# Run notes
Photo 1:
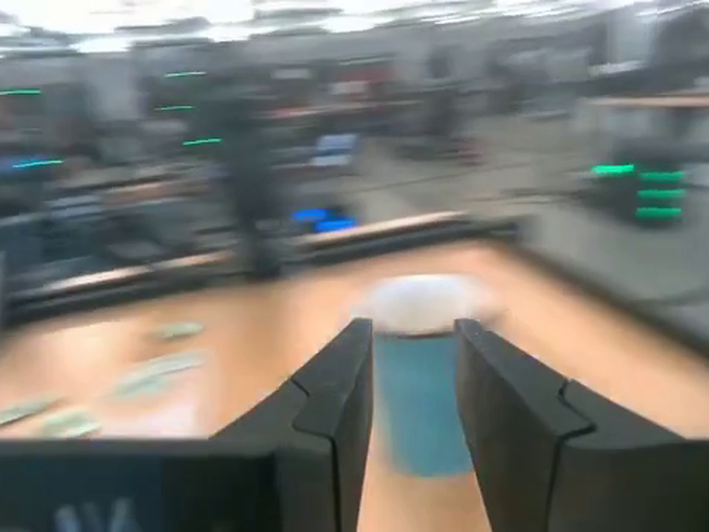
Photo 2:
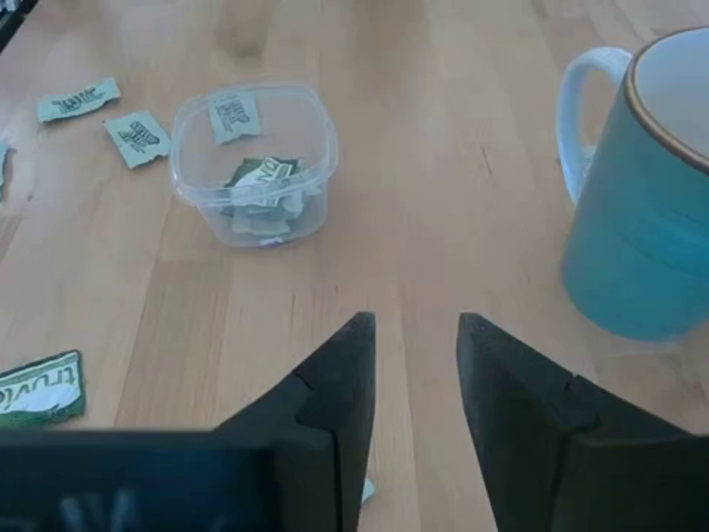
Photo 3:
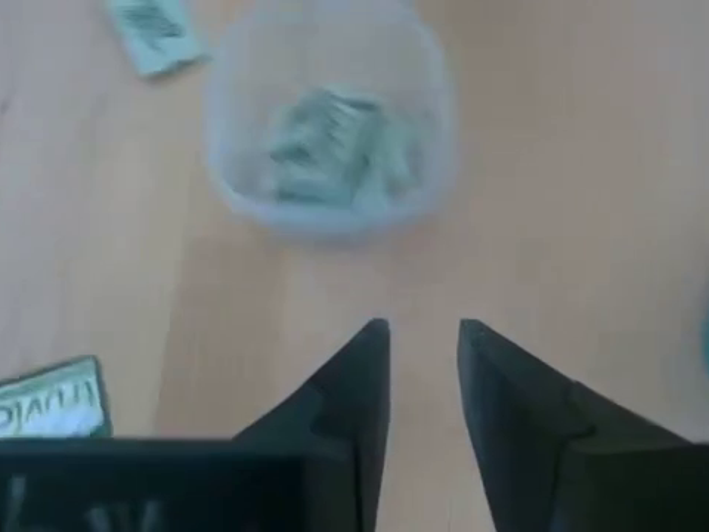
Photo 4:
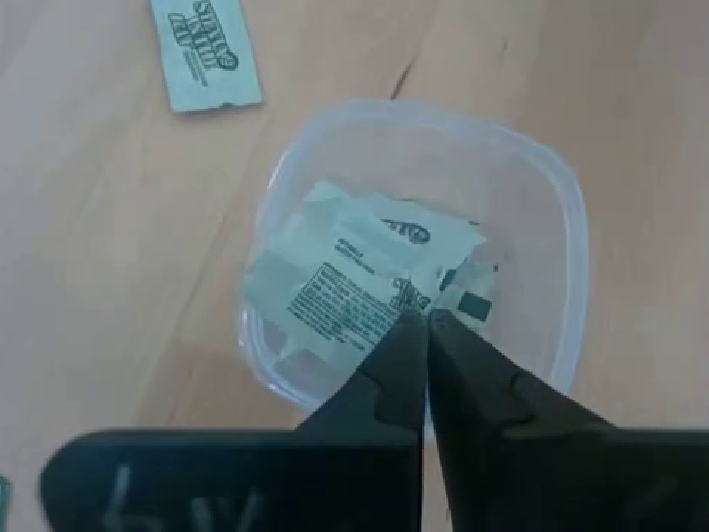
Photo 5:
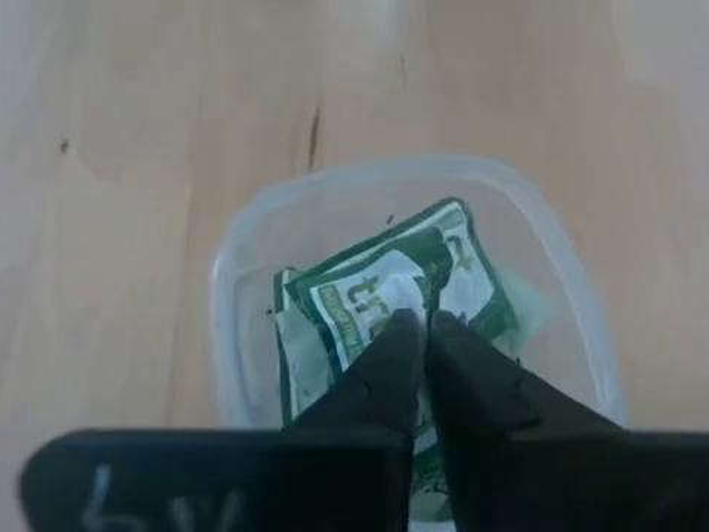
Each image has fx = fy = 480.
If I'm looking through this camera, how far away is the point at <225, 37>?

The distance between the lens and the point at <225, 37> is 0.19m.

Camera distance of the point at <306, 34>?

The depth of the point at <306, 34> is 0.20m.

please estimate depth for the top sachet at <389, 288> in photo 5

The top sachet at <389, 288> in photo 5 lies at roughly 0.11m from the camera.

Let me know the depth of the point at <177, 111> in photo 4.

The estimated depth of the point at <177, 111> in photo 4 from the camera is 0.18m.

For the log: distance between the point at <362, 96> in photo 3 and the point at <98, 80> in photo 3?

The point at <98, 80> in photo 3 lies at a distance from the point at <362, 96> in photo 3 of about 0.13m.

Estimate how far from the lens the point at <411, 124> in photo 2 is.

The camera sees the point at <411, 124> in photo 2 at a depth of 0.34m.

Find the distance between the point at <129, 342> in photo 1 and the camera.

The point at <129, 342> in photo 1 has a depth from the camera of 0.59m.

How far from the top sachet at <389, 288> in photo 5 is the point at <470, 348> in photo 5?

The estimated distance from the top sachet at <389, 288> in photo 5 to the point at <470, 348> in photo 5 is 0.03m.

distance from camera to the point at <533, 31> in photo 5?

In camera coordinates, the point at <533, 31> in photo 5 has a depth of 0.22m.

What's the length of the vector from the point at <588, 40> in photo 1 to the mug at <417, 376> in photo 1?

The Euclidean distance from the point at <588, 40> in photo 1 to the mug at <417, 376> in photo 1 measures 4.07m.

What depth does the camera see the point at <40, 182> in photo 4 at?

The depth at the point at <40, 182> in photo 4 is 0.17m.

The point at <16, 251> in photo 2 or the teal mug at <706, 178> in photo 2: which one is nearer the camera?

The point at <16, 251> in photo 2 and the teal mug at <706, 178> in photo 2 differ in depth, and the closer of them is the teal mug at <706, 178> in photo 2.

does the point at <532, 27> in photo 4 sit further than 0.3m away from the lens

No

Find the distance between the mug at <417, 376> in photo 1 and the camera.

The mug at <417, 376> in photo 1 sits 0.29m from the camera.

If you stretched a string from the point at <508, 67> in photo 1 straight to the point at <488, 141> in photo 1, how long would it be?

Straight-line distance, the point at <508, 67> in photo 1 to the point at <488, 141> in photo 1: 0.60m.

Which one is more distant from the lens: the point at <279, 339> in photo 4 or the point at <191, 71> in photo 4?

Between the point at <279, 339> in photo 4 and the point at <191, 71> in photo 4, the one lying at greater depth is the point at <191, 71> in photo 4.

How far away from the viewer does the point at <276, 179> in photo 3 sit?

The point at <276, 179> in photo 3 lies at roughly 0.22m from the camera.

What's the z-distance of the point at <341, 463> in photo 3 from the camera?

The distance from the camera to the point at <341, 463> in photo 3 is 0.06m.

